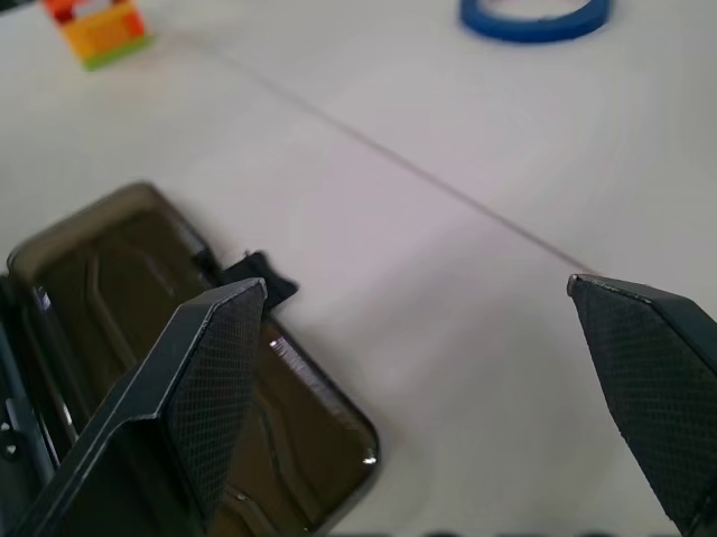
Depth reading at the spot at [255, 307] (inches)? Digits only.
3.8
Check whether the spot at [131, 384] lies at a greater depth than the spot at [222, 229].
No.
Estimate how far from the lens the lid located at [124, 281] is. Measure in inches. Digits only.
8.2
